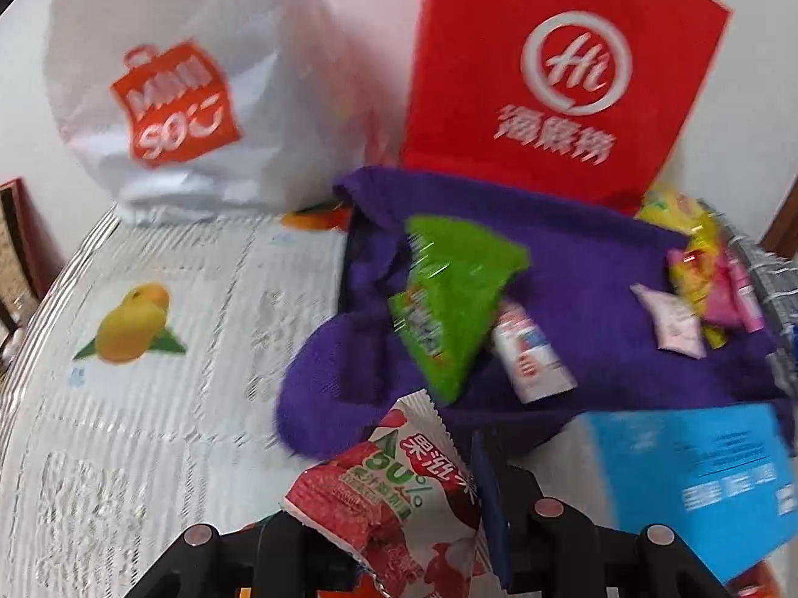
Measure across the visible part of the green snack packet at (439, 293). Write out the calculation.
Physical size ≈ 7.4 cm
Edges: (409, 351), (477, 225)
Size in the image = √((477 − 409)² + (351 − 225)²) = 143 px
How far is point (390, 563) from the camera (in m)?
0.074
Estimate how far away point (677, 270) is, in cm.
26.0
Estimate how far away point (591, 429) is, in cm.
12.8
